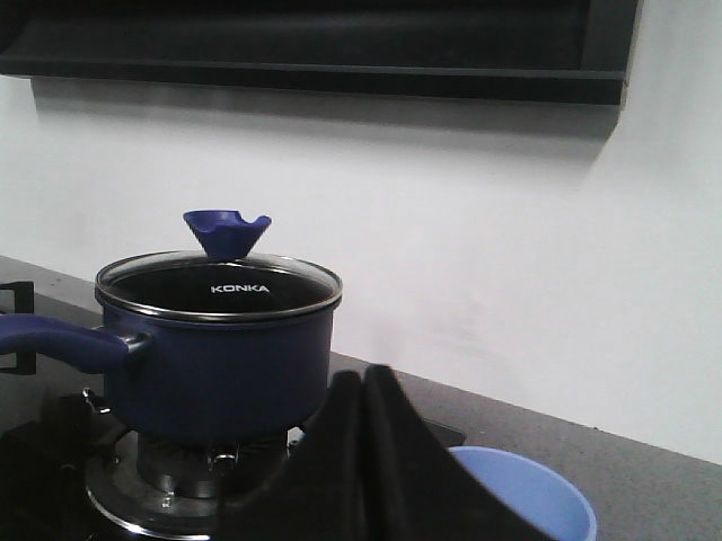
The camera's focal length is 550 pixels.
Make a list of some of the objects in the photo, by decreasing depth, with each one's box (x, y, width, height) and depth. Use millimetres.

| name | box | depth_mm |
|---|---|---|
| black shelf | [0, 0, 637, 105] | 468 |
| blue cooking pot | [0, 211, 342, 234] | 331 |

